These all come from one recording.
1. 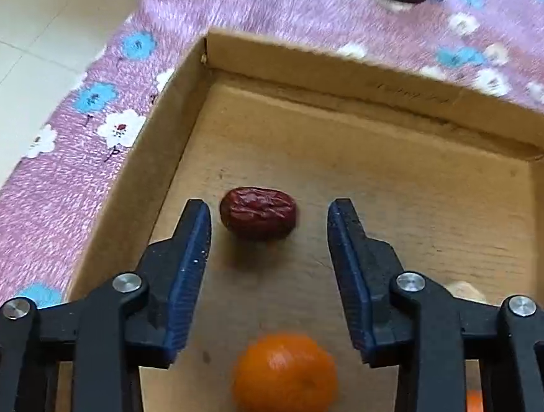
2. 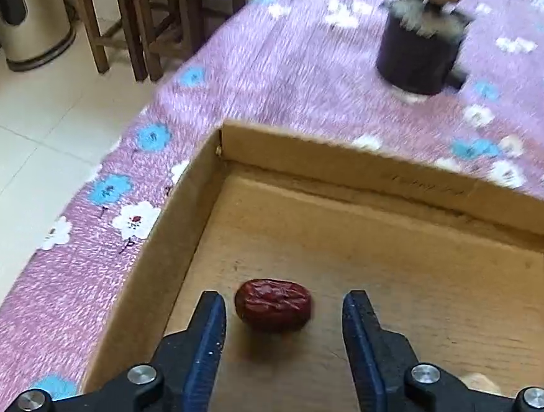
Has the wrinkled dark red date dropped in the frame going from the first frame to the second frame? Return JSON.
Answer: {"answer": "yes"}
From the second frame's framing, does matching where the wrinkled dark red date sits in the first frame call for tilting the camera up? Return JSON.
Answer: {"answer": "no"}
